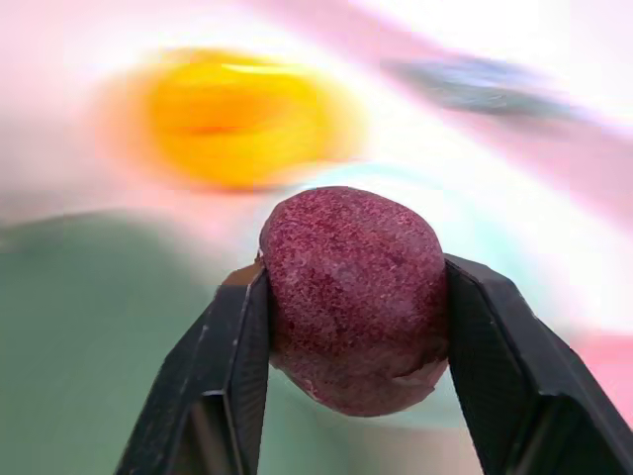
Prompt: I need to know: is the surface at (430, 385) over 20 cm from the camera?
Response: No.

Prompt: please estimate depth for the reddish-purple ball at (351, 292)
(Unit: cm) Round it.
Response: Maybe 8 cm.

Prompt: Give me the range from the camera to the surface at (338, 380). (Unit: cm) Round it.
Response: Depth: 8 cm.

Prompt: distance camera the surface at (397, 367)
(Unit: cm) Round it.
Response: Close to 8 cm.

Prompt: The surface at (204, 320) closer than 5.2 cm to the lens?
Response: No.

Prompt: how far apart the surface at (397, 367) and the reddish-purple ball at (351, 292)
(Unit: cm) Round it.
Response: About 2 cm apart.

